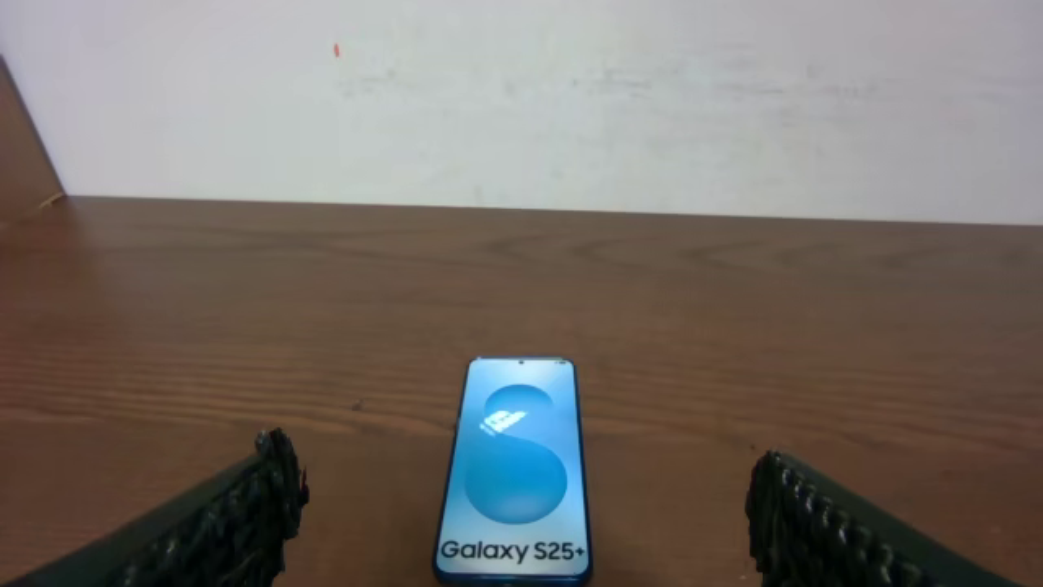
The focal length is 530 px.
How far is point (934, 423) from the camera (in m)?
0.339
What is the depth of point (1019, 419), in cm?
34.2
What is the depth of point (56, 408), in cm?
32.9
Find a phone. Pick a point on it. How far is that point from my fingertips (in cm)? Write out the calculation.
Where the fingertips would meet: pixel (520, 481), depth ≈ 9.5 cm
Phone: pixel (512, 540), depth ≈ 25.4 cm
Forward = object depth - fingertip depth = 25.4 - 9.5 = 15.9 cm
Right of the fingertips ≈ -0.5 cm
Down from the fingertips ≈ 8.5 cm
Straight-line distance = √(forward² + right² + down²) = √(15.9² + (-0.5)² + 8.5²) = 18.0 cm
